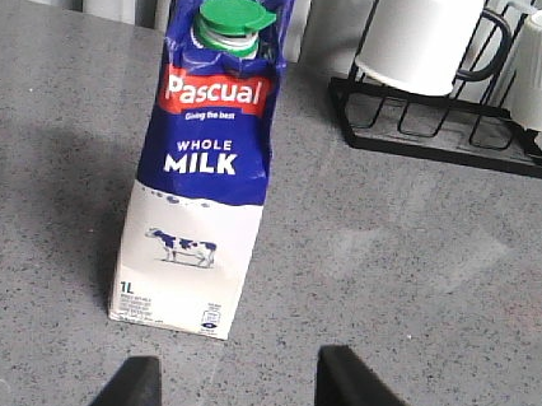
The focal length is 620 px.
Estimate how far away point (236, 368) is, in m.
0.372
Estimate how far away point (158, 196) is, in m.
0.311
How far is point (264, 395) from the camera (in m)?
0.362
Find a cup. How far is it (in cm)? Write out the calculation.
Location: (429, 12)
Opposite edges: (374, 13), (502, 63)
Apparent span = √((502 − 374)² + (63 − 13)²) = 137 px
Real span ≈ 12.7 cm
Depth = focal length × real span / apparent span = 620 × 12.7 / 137 = 57.5 cm
